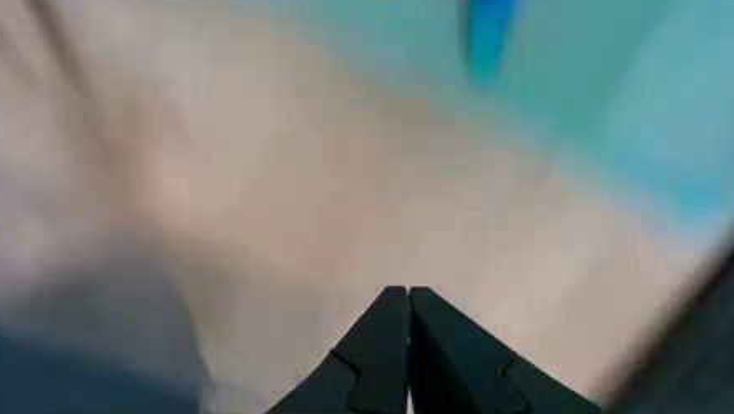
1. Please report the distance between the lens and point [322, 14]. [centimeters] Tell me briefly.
Measured from the camera, point [322, 14] is 17.8 cm away.
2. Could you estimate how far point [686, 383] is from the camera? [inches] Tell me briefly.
Along the camera's viewing axis, point [686, 383] is 9.5 in out.
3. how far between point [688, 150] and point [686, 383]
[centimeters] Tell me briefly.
The distance from point [688, 150] to point [686, 383] is 10.8 cm.
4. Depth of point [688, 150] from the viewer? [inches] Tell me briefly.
Looking through the camera, point [688, 150] is about 8.3 in away.
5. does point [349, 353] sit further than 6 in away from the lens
no
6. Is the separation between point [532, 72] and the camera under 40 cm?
yes
